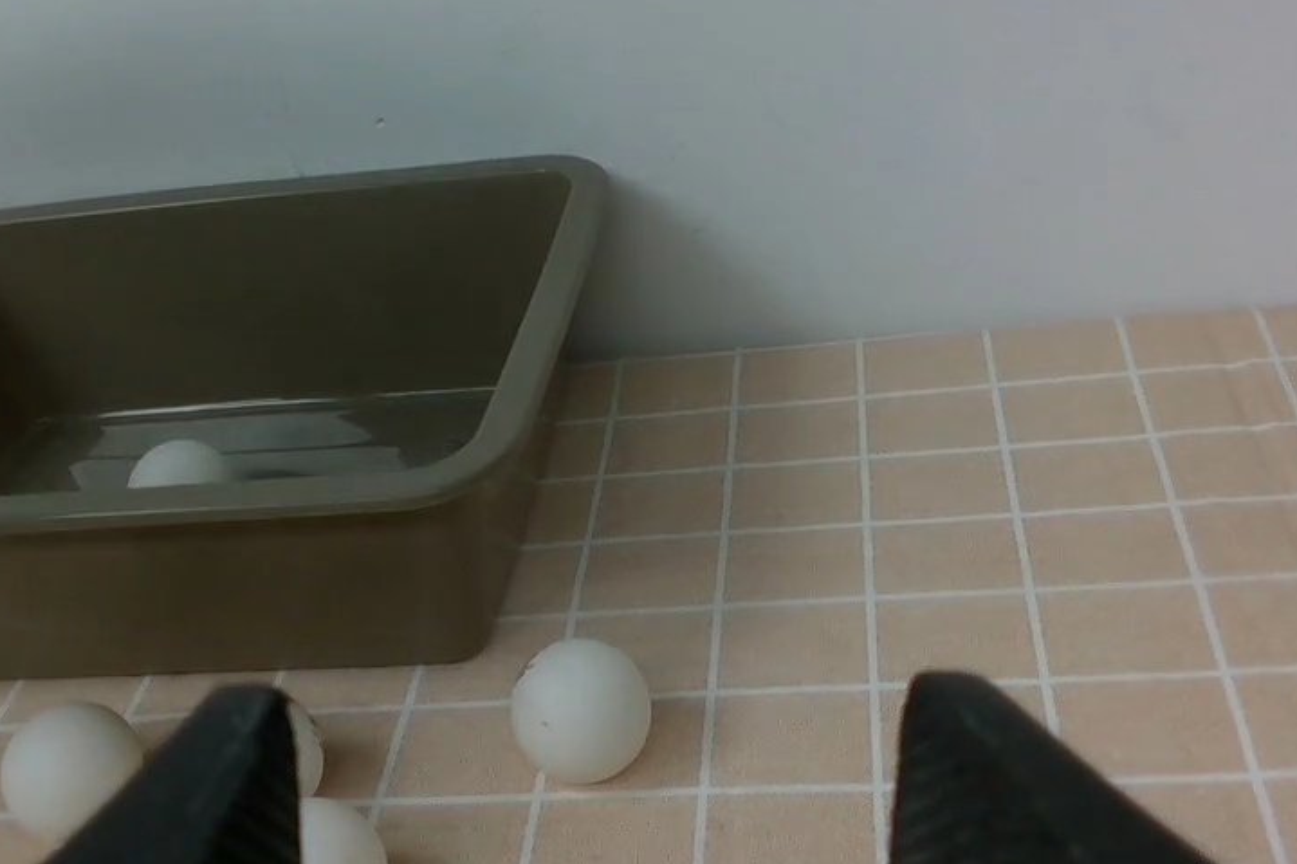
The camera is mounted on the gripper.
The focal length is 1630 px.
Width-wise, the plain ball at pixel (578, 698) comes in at 1.5 in.
